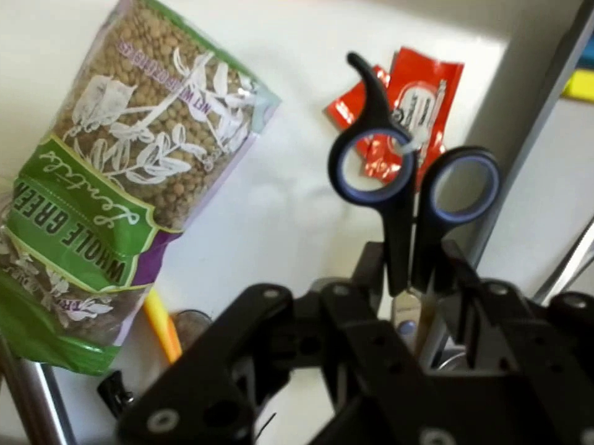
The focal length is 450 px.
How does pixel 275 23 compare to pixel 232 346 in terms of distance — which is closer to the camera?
pixel 232 346

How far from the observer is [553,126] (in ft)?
0.819

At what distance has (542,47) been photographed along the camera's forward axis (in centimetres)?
25.5

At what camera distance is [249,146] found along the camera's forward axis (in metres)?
0.266

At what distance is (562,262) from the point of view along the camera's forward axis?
26.6cm

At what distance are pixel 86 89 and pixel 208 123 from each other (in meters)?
0.065

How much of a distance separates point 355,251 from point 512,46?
152mm

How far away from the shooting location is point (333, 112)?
0.271m

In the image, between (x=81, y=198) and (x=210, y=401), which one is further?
(x=81, y=198)

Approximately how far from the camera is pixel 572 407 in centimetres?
7.3

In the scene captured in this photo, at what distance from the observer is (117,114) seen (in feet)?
0.776

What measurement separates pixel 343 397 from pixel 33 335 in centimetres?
24.1

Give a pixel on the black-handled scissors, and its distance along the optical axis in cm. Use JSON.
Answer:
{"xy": [396, 247], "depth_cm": 16.1}

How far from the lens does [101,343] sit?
279 millimetres

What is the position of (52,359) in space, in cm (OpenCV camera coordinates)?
(-14.8, 8.3, 28.4)

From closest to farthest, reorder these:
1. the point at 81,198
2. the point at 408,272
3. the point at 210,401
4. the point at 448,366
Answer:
1. the point at 210,401
2. the point at 408,272
3. the point at 81,198
4. the point at 448,366

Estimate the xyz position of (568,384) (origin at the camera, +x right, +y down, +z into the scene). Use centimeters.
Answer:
(5.0, 3.0, 8.1)

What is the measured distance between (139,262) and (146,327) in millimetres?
72
